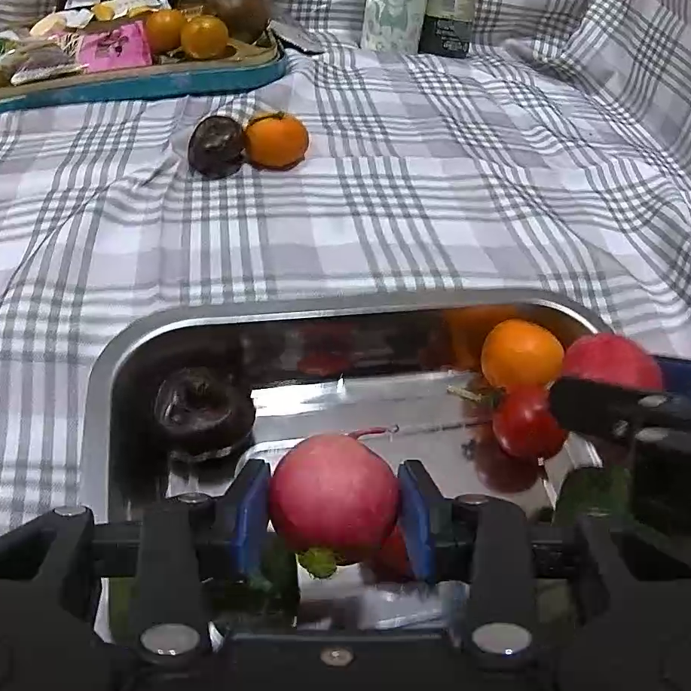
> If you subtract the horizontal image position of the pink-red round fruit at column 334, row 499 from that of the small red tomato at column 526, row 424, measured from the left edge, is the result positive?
Yes.
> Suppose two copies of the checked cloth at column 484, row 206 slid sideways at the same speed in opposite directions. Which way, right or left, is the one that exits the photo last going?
Left.
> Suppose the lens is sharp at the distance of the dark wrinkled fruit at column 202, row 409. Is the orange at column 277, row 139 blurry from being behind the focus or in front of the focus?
Behind the focus.
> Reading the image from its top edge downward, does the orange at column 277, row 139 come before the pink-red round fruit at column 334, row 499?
Yes.
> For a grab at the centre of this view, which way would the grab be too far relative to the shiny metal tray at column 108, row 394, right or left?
Right.
